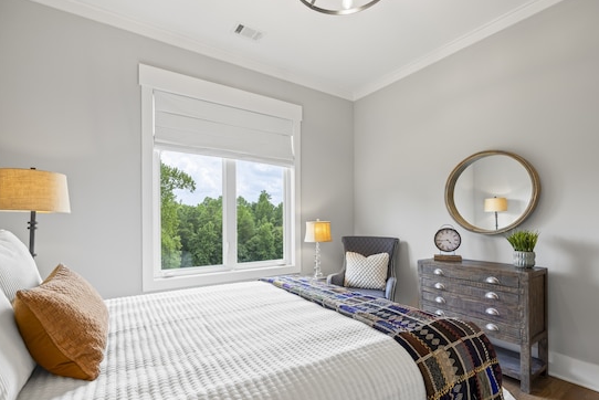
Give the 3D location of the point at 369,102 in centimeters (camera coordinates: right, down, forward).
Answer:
(88, -123, 392)

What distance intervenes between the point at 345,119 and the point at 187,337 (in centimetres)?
343

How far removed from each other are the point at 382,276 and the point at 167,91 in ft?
8.96

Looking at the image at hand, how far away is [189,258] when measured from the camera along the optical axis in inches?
117

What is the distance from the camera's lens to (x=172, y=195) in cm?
291

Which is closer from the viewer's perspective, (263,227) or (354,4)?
(354,4)

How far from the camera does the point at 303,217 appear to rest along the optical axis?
3.62 m

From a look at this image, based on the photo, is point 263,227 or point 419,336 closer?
point 419,336

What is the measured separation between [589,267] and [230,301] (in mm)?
2494

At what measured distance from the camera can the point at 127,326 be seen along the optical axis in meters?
1.35

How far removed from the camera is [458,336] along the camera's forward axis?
1.25 m

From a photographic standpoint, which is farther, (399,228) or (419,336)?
(399,228)

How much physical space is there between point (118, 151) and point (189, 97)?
2.70 ft

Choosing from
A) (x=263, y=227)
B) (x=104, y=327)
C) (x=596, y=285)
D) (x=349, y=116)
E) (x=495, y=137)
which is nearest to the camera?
(x=104, y=327)

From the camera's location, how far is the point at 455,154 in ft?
9.88

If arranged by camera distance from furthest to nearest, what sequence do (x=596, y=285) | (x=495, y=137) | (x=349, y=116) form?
(x=349, y=116) > (x=495, y=137) > (x=596, y=285)

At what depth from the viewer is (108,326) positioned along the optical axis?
4.26ft

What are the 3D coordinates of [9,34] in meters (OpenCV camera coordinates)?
(-2.07, -1.18, 2.20)

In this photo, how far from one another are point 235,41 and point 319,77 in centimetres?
112

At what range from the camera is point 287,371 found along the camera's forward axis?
93cm

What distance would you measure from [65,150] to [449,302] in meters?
3.28

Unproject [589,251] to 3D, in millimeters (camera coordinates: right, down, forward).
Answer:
(2055, 368, 2186)

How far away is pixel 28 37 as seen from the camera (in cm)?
226
